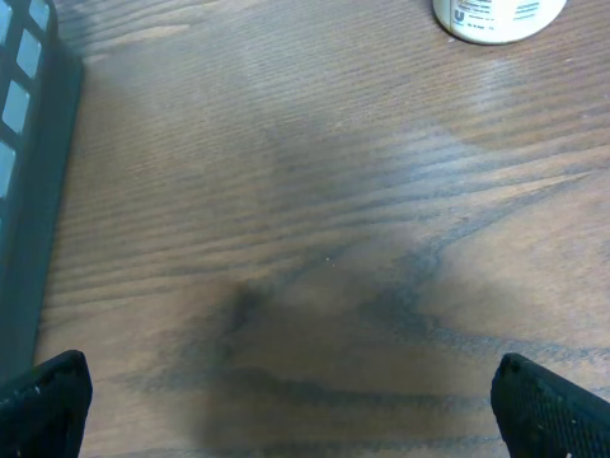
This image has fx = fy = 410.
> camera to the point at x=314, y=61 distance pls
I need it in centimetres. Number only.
24.0
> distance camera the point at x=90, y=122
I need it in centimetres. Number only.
25.5
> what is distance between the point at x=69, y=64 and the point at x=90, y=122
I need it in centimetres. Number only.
4.5
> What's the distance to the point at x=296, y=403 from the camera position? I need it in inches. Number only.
6.8
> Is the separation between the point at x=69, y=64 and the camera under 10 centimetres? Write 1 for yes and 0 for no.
0
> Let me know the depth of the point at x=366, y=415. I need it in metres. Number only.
0.166
